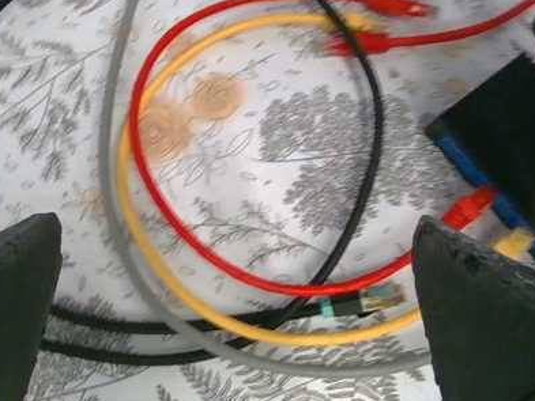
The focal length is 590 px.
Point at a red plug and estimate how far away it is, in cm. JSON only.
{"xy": [391, 4], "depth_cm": 35.5}
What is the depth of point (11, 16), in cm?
36.1
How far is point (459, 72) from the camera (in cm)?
35.1
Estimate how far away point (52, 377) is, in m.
0.300
